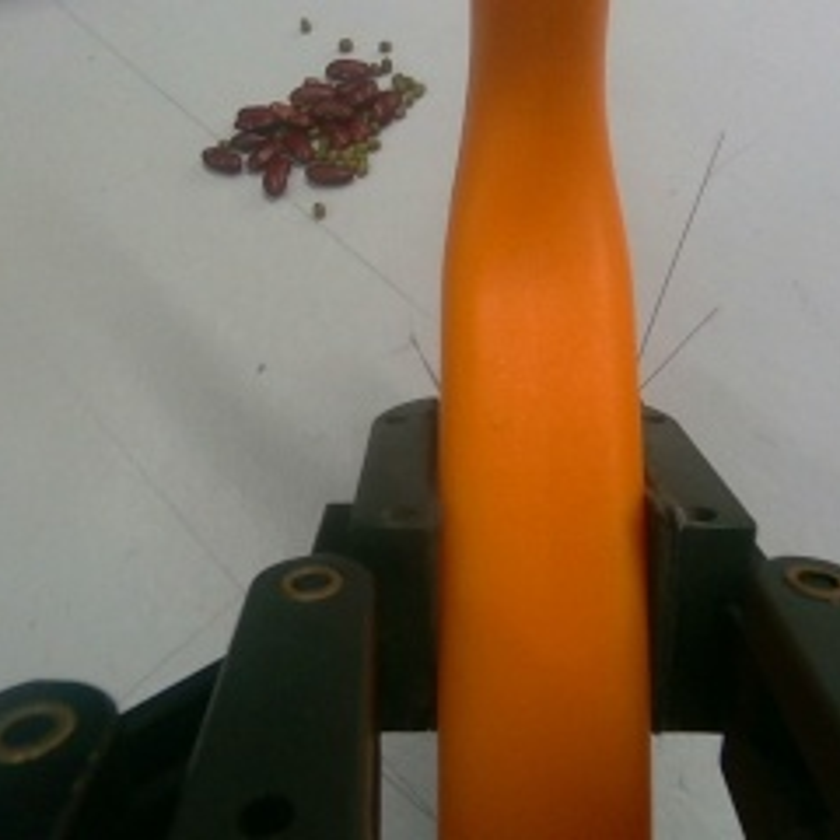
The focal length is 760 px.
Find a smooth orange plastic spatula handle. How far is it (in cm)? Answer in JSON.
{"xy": [540, 705], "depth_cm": 7.5}
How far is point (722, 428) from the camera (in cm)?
21.5
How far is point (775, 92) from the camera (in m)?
0.27
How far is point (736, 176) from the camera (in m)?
0.26
